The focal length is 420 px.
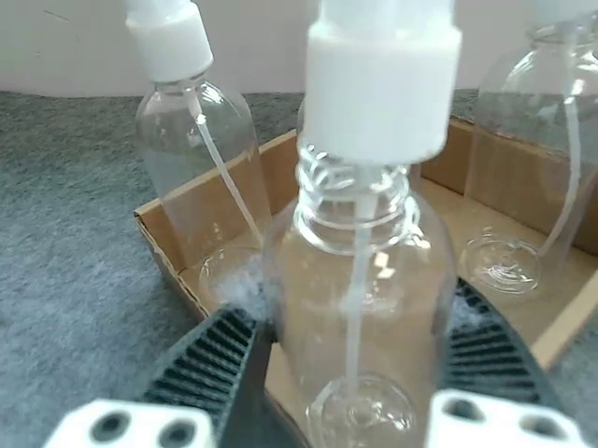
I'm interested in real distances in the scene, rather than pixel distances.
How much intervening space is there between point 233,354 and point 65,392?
0.111 meters

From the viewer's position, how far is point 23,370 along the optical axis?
0.178 metres

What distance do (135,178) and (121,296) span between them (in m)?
0.105

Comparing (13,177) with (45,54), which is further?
(45,54)

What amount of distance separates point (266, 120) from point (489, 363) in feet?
0.888

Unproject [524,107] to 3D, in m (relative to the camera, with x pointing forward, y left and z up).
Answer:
(0.156, -0.083, 0.042)

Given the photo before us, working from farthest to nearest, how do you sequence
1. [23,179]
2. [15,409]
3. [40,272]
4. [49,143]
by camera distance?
[49,143]
[23,179]
[40,272]
[15,409]

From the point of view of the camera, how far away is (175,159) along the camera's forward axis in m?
0.162

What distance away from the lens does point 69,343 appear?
187 mm

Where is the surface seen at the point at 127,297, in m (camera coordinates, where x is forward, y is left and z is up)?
(0.204, 0.082, -0.036)

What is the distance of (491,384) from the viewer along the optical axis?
3.28 inches

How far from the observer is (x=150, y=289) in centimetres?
20.6

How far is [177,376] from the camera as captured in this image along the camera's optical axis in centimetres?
8.8

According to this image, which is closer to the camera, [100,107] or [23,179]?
[23,179]

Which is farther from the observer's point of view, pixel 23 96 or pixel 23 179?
pixel 23 96

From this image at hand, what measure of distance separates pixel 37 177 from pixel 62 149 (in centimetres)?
3.7

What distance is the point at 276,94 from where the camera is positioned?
36.0cm

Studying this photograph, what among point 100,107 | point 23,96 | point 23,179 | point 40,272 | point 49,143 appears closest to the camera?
point 40,272

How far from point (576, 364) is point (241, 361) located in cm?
12.7

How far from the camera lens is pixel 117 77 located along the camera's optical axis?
1.283 feet

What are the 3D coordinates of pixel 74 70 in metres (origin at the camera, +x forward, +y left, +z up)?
(0.398, 0.211, 0.143)

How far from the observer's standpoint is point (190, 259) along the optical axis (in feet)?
0.670

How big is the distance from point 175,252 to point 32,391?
0.080 metres
